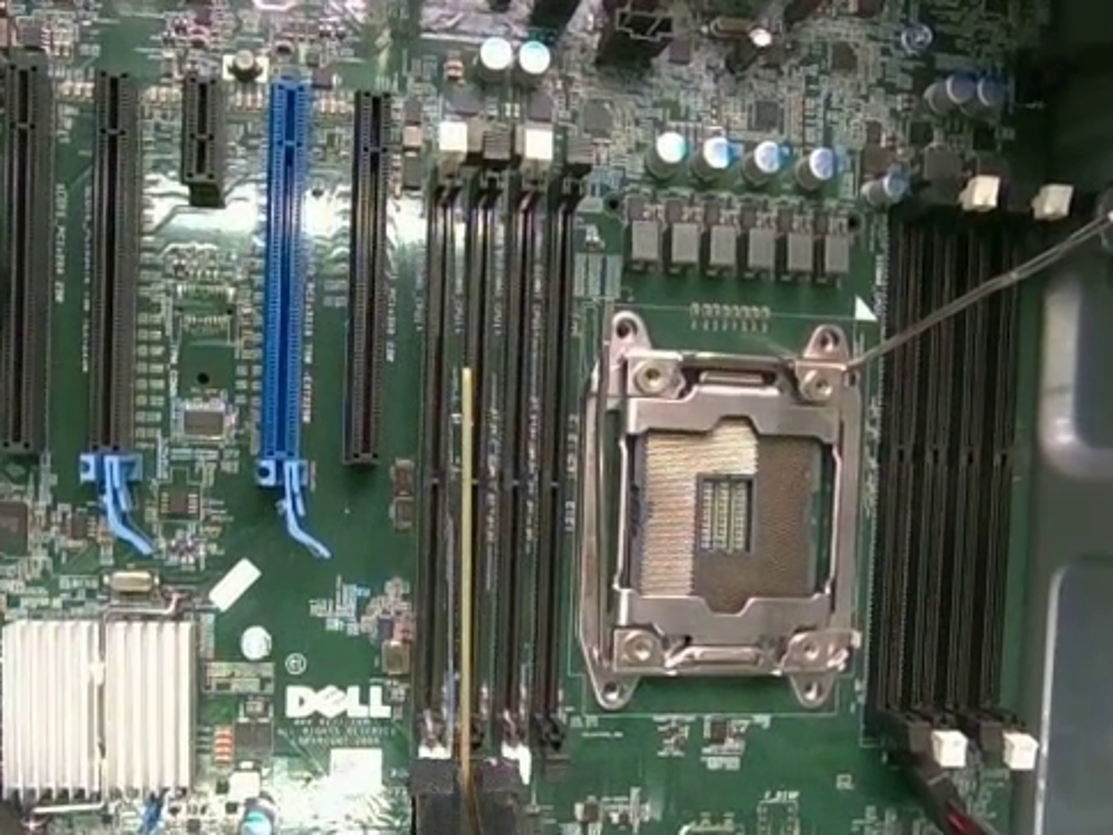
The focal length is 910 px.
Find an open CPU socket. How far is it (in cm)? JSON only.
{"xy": [725, 511], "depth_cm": 23.8}
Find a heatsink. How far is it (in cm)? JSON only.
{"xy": [97, 702], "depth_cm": 21.6}
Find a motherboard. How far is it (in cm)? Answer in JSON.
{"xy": [270, 617], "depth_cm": 22.8}
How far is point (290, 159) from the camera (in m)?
0.217
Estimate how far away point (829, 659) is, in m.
0.242
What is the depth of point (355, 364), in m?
0.218
